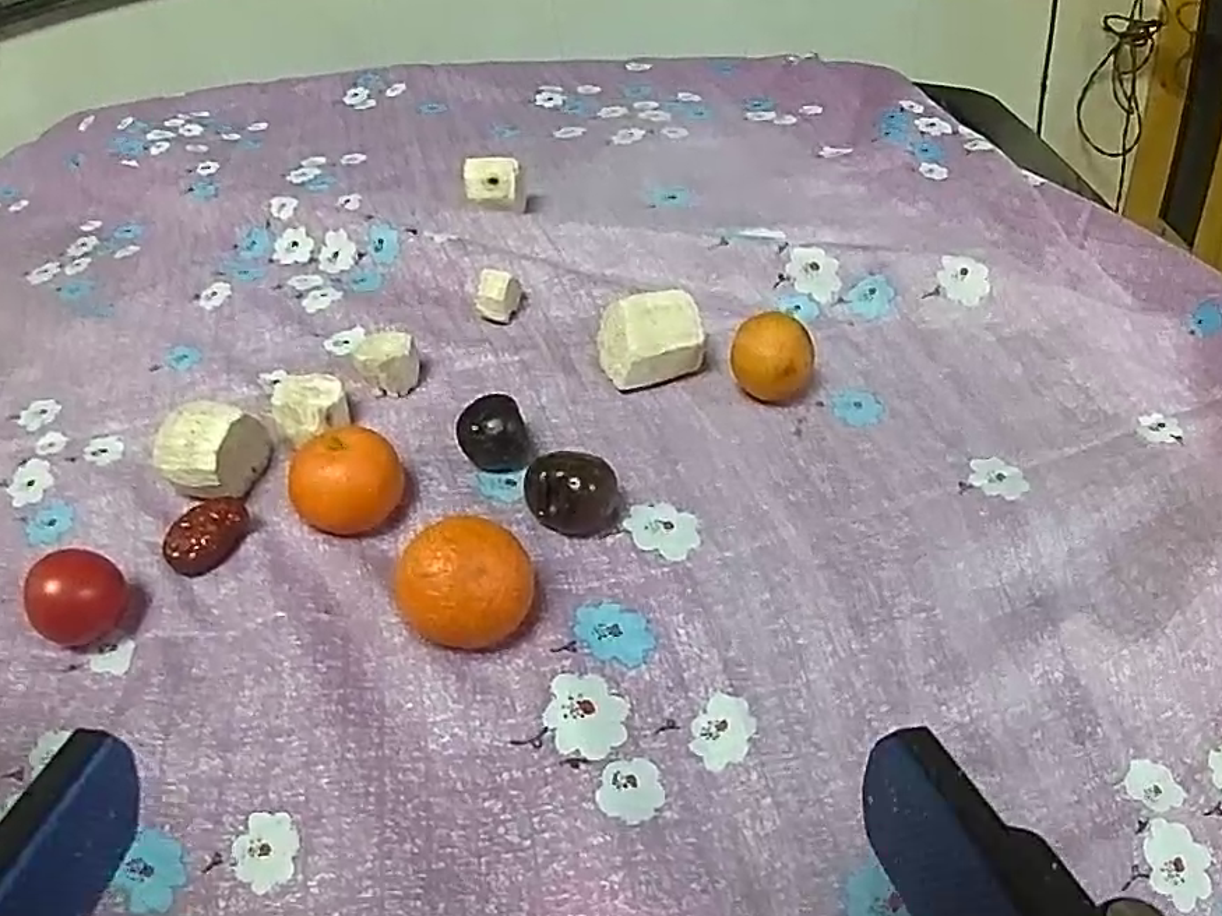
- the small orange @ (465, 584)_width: 3.4 cm.
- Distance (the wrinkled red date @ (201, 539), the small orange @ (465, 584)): 8.8 cm.
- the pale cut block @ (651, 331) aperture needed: 3.8 cm.
